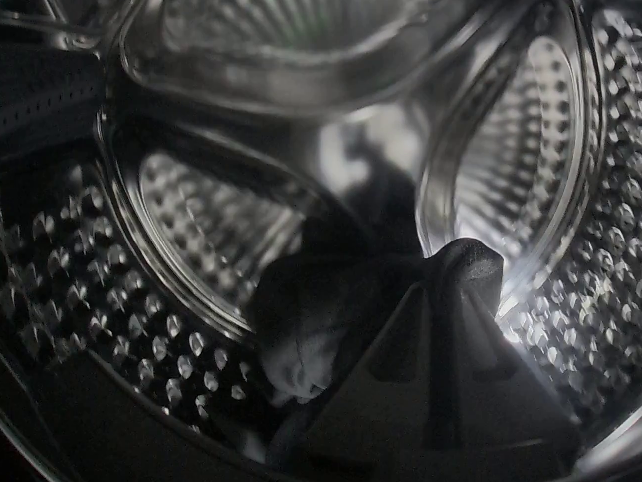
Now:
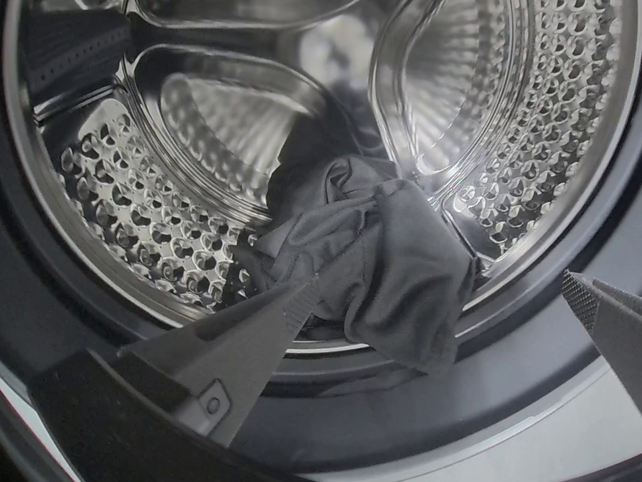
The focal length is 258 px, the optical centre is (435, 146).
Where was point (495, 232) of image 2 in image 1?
[561, 376]
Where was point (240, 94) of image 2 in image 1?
[239, 190]
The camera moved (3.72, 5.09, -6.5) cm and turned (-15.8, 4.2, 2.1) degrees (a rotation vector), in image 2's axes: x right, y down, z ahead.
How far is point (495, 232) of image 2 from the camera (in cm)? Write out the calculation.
Match in image 1: (561, 376)
Lens distortion: too large to triangulate
Depth ≈ 30.1 cm
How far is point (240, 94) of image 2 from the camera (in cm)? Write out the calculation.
Match in image 1: (239, 190)
Lens distortion: too large to triangulate
Depth ≈ 24.1 cm
